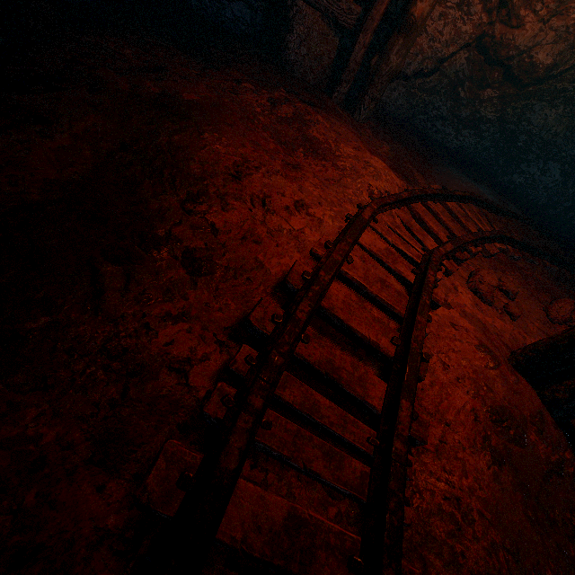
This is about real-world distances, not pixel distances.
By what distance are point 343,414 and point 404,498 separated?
1.32 feet

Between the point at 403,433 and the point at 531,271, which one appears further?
the point at 531,271

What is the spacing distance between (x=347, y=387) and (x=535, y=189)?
6.76 m

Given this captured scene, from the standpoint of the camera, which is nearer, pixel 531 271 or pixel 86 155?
pixel 86 155

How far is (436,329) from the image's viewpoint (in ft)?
7.47

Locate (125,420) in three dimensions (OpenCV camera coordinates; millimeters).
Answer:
(-667, 545, 1182)

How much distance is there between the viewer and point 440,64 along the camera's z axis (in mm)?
4574

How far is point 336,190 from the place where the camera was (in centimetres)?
270

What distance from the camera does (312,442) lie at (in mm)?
1294

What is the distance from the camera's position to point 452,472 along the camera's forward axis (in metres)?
1.59

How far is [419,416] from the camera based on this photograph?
161 centimetres

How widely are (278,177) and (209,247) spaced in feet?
2.93

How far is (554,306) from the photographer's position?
9.96 feet

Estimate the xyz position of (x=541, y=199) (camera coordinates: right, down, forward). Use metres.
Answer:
(5.11, -1.77, 5.79)

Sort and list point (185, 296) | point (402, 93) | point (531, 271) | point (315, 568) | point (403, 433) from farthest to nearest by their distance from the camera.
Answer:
1. point (402, 93)
2. point (531, 271)
3. point (185, 296)
4. point (403, 433)
5. point (315, 568)

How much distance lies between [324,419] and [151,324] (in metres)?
0.98

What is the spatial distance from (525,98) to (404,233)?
4341mm

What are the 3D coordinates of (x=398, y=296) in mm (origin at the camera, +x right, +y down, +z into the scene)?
(831, 71, 2152)

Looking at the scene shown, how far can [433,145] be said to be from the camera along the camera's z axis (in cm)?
540

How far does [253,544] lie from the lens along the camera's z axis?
3.33 ft

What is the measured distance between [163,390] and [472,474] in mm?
1752

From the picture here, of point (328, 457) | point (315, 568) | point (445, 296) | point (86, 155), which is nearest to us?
point (315, 568)

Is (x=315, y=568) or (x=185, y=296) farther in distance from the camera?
(x=185, y=296)
